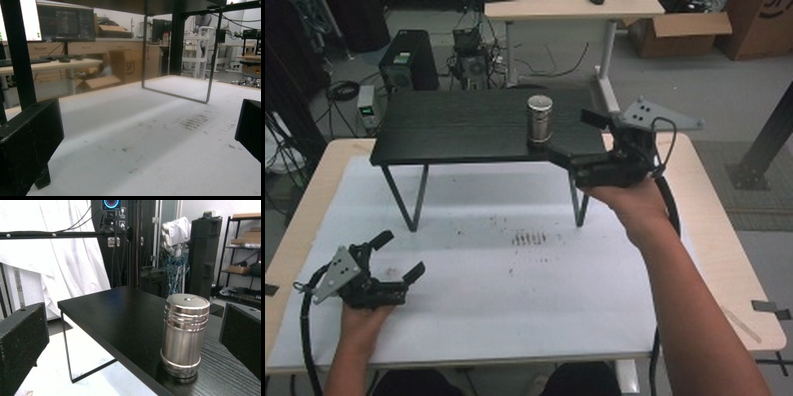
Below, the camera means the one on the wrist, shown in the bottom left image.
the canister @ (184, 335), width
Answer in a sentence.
The width across the canister @ (184, 335) works out to 3.6 cm.
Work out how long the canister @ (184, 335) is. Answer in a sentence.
The real-world length of the canister @ (184, 335) comes to approximately 8.7 cm.
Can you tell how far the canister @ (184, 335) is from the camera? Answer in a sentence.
The z-distance from the camera to the canister @ (184, 335) is 16.5 cm.
